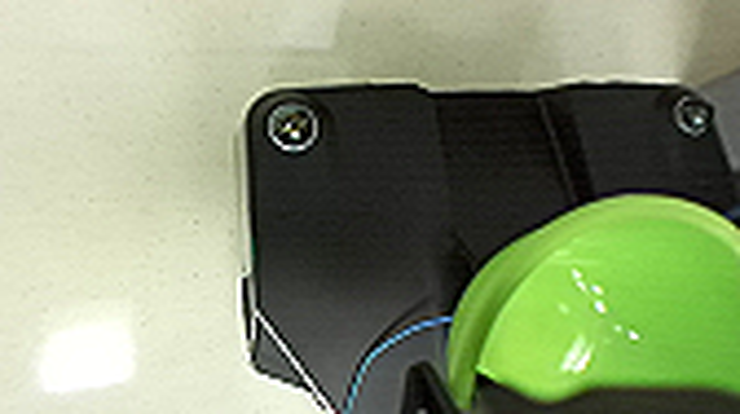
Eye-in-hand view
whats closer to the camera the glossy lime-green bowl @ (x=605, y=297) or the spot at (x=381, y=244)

The glossy lime-green bowl @ (x=605, y=297).

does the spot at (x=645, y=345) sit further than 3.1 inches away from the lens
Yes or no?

Yes.

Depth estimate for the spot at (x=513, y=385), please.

5.9 inches.

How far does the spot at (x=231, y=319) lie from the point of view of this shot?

27.1 inches.

